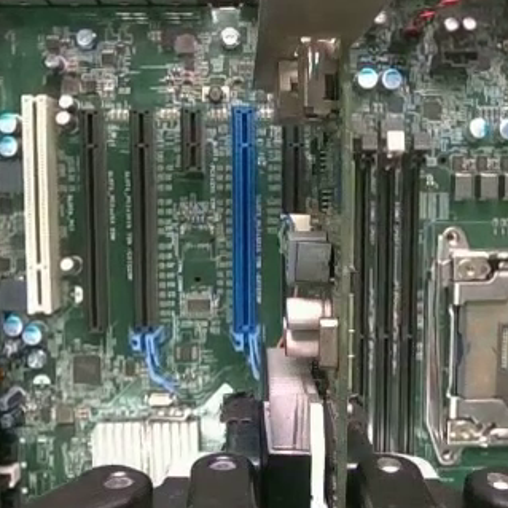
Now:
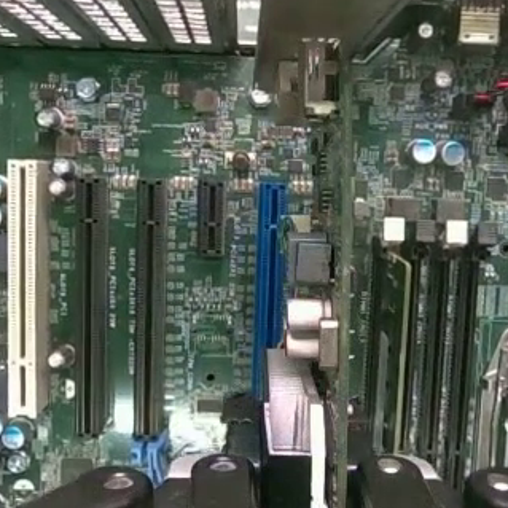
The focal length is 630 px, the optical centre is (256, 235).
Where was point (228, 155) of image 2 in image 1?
[205, 89]
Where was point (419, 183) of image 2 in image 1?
[366, 108]
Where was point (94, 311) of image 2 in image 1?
[97, 224]
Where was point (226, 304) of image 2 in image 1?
[209, 216]
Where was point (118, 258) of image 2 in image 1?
[116, 180]
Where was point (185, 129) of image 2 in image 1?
[168, 69]
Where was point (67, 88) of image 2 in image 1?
[69, 38]
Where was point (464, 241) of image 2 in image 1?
[402, 148]
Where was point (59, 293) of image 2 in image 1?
[67, 212]
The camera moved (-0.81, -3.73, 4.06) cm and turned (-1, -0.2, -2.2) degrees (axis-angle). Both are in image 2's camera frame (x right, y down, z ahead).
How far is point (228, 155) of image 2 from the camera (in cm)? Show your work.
Match in image 1: (205, 89)
Lens distortion: small
With the camera's turn undone = (205, 89) rotated by (1, 0.2, 2.2) degrees = (213, 76)
Disparity in y = 76 − 155 = -79 px
Pixels from centre = 76 − 235 = -159 px
Depth = (focal length × move down − pixels from centre × move ahead) / disparity = (630 × (-3.73) − (-159) × 4.06) / (-79) = (-2349.9 − (-645.54)) / (-79) = -1704.36 / (-79) = 21.6 cm
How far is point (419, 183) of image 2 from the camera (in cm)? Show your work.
Match in image 1: (366, 108)
Lens distortion: small
With the camera's turn undone = (366, 108) rotated by (1, 0.2, 2.2) degrees = (374, 101)
Disparity in y = 101 − 183 = -82 px
Pixels from centre = 101 − 235 = -134 px
Depth = (focal length × move down − pixels from centre × move ahead) / disparity = (630 × (-3.73) − (-134) × 4.06) / (-82) = (-2349.9 − (-544.04)) / (-82) = -1805.86 / (-82) = 22.0 cm
